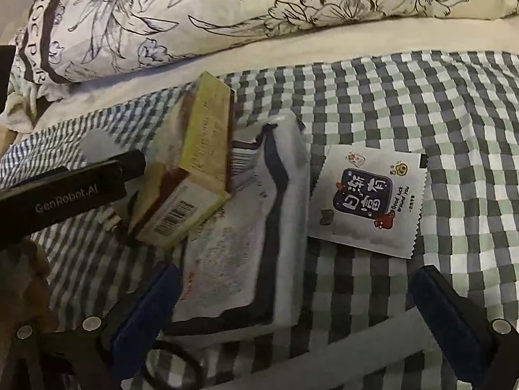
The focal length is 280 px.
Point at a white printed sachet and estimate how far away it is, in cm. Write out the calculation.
Location: (370, 197)
Endpoints: (316, 180), (422, 207)
Span in the image = √((422 - 316)² + (207 - 180)²) = 109 px
Actual span ≈ 6.4 cm
Depth = focal length × actual span / span in the image = 280 × 6.4 / 109 = 16.4 cm
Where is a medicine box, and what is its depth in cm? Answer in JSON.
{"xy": [193, 170], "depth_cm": 12.5}
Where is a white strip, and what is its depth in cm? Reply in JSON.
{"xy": [298, 370], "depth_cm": 11.2}
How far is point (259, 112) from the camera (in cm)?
23.0
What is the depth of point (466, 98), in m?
0.172
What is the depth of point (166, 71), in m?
0.334
